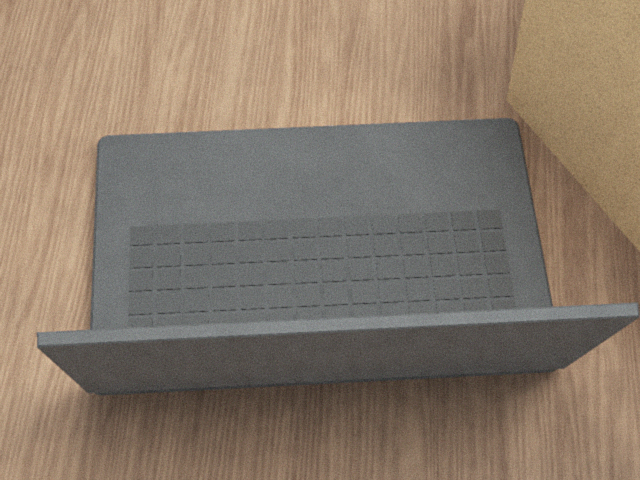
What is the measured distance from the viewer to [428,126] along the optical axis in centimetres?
101.0

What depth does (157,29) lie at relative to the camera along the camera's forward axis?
1.08 m

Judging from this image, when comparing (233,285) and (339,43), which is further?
(339,43)

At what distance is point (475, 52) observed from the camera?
1.07 meters

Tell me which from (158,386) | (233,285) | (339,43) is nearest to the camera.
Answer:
(158,386)

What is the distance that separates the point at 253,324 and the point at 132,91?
39.2 centimetres

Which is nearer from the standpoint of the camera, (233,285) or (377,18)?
(233,285)

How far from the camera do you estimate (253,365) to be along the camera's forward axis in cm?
80.3

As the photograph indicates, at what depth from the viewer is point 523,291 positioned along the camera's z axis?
0.93m

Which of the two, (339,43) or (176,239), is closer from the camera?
(176,239)

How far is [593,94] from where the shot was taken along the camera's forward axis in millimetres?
926

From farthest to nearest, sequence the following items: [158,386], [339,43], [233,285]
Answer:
[339,43]
[233,285]
[158,386]

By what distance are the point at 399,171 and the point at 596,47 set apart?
172 millimetres

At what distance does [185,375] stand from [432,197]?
0.25m

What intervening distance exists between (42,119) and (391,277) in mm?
301

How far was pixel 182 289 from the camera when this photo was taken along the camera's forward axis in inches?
36.46

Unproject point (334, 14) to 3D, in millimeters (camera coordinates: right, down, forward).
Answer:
(12, -182, 1091)

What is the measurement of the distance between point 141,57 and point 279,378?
326mm

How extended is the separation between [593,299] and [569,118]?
0.13m

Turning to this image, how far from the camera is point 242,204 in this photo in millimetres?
968

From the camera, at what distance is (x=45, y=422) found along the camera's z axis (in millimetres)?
881

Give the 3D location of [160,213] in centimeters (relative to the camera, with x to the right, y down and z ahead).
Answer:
(-11.4, -1.9, 96.2)

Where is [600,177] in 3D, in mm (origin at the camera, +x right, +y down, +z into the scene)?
(201, -45, 966)
